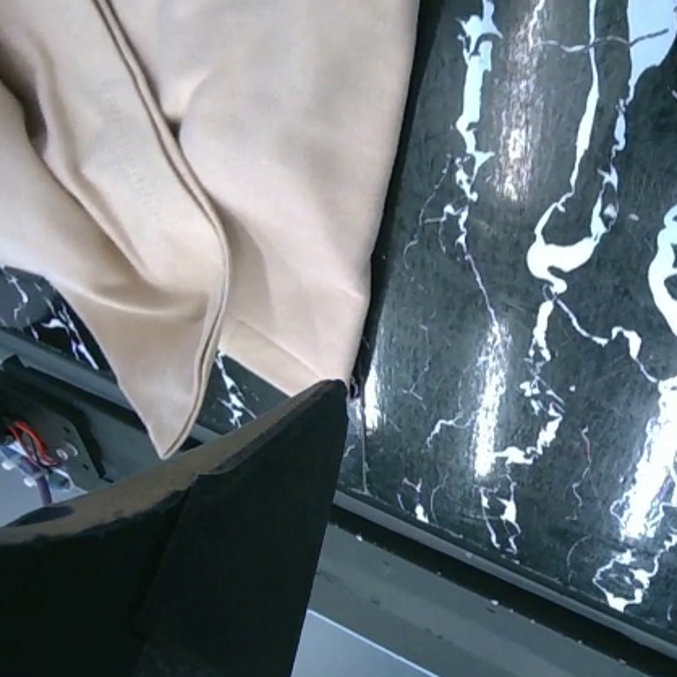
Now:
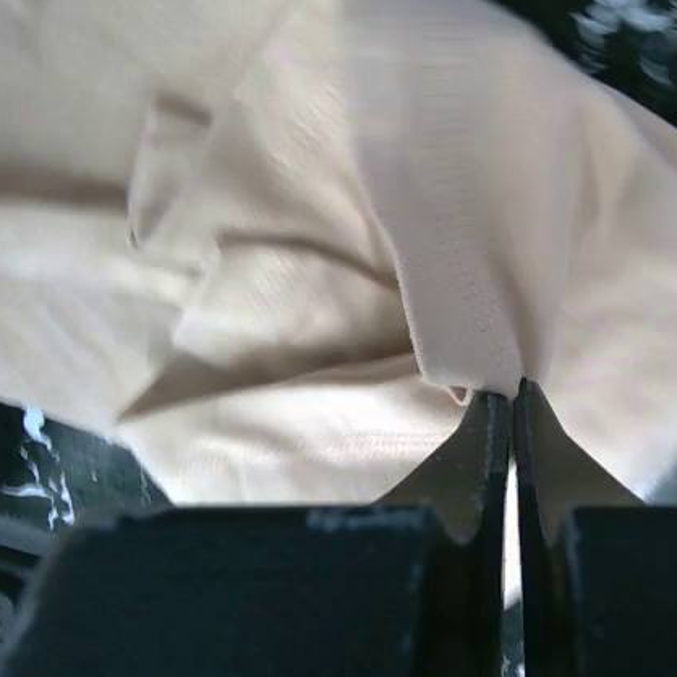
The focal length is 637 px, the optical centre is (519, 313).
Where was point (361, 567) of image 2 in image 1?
on the gripper
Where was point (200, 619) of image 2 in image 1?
on the gripper
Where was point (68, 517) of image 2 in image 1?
[82, 348]
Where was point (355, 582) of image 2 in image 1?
on the gripper
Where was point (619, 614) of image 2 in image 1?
on the gripper
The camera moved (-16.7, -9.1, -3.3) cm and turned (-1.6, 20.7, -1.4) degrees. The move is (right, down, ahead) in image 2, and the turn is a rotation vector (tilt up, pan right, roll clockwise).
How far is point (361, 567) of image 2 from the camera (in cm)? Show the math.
Same point in image 1: it moves with the camera, so can't triangulate
Depth ≈ 3.2 cm
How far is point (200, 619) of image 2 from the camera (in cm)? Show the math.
Same point in image 1: it moves with the camera, so can't triangulate
Depth ≈ 3.0 cm
